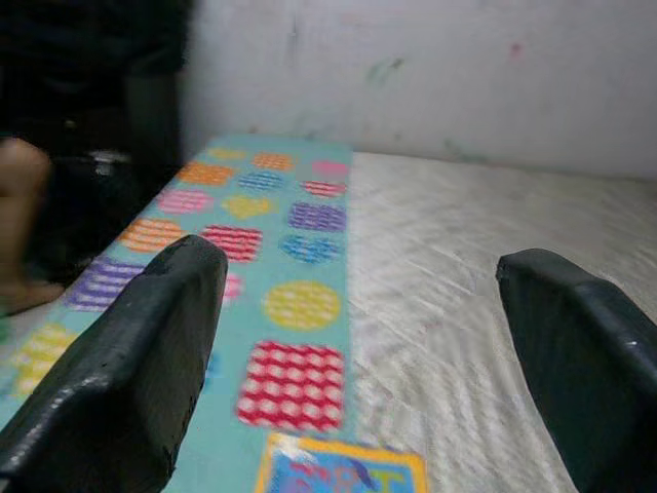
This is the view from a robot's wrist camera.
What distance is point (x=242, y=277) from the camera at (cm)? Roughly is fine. It's about 77 cm away.
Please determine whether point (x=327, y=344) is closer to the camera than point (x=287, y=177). yes
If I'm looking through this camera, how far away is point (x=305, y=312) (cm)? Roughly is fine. Its depth is about 70 cm.
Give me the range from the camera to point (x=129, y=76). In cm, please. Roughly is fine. Maybe 108 cm.
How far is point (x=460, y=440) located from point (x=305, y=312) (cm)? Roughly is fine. I'd say 30 cm.
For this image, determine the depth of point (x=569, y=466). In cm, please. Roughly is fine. About 8 cm from the camera.
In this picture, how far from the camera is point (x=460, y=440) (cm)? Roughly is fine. Point (x=460, y=440) sits about 52 cm away.
